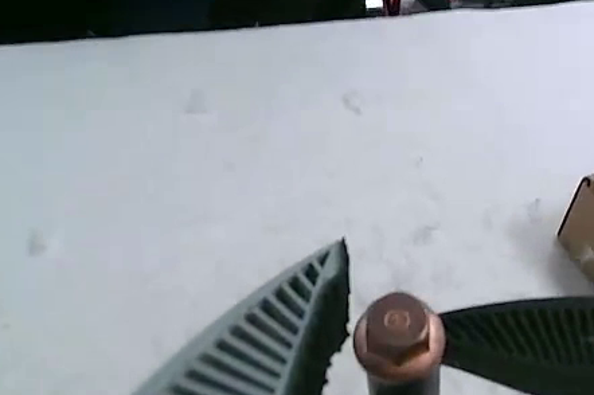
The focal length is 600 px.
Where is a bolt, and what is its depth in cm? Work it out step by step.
Pixel: (397, 319)
Endpoints: (397, 293), (397, 364)
Span in pixels = 364 − 293 = 71 px
True span ≈ 1.6 cm
Distance = focal length × true span / span in pixels = 600 × 1.6 / 71 = 13.5 cm
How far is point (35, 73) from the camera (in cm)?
44.0
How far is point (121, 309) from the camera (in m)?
0.298
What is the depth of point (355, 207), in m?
0.376
